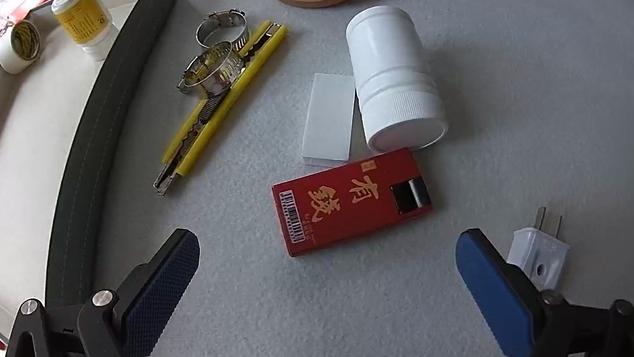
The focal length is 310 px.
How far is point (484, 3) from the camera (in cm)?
20.4
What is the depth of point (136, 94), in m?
0.17
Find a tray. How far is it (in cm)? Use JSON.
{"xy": [105, 112], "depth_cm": 14.3}
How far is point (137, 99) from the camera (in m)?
0.17
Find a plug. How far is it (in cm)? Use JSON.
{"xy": [539, 253], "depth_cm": 11.2}
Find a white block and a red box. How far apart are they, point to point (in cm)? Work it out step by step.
White block: pixel (328, 118), depth ≈ 15.2 cm
Red box: pixel (352, 200), depth ≈ 13.4 cm
Gap in the image plane ≈ 3.9 cm
Depth gap = 15.2 − 13.4 = 1.8 cm
Distance = √(gap in the image plane² + depth gap²) = √(3.9² + 1.8²) = 4.3 cm
